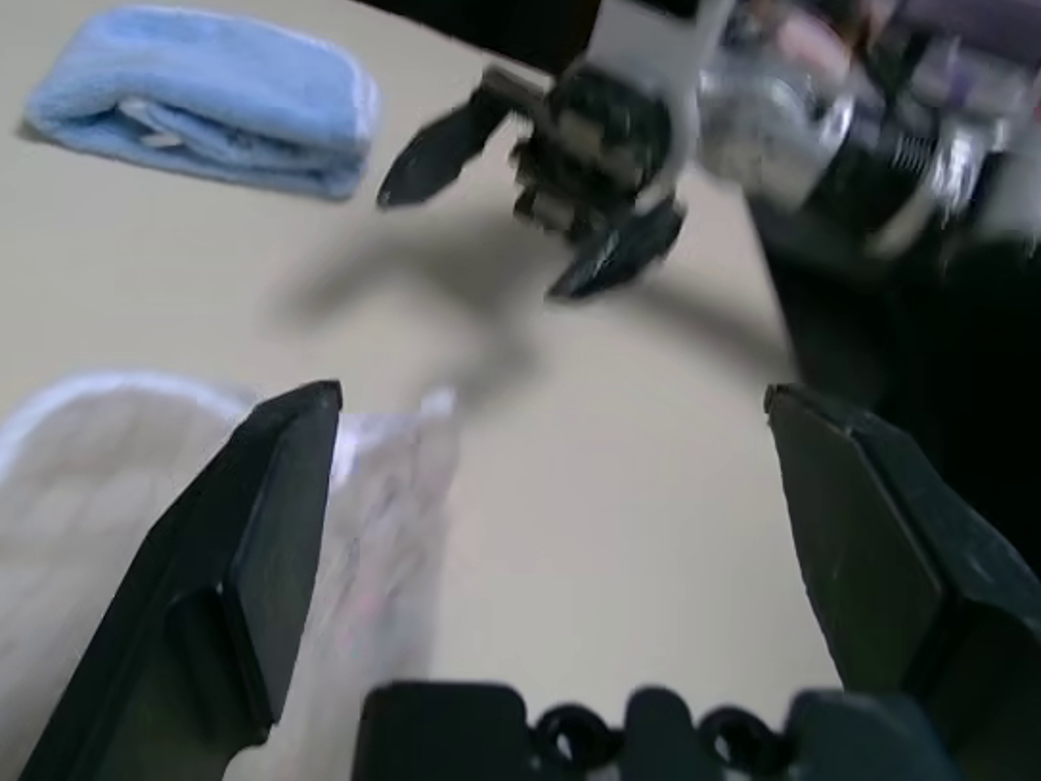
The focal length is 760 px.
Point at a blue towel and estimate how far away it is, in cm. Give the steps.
Pixel: (178, 90)
Endpoints: (57, 64), (374, 127)
Size in the image = sqrt((374 - 57)^2 + (127 - 64)^2) = 323 px
Real size ≈ 16.1 cm
Depth = focal length * real size / size in the image = 760 * 16.1 / 323 = 37.9 cm
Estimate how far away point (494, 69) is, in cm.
32.7
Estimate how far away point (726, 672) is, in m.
0.268
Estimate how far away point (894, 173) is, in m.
0.325
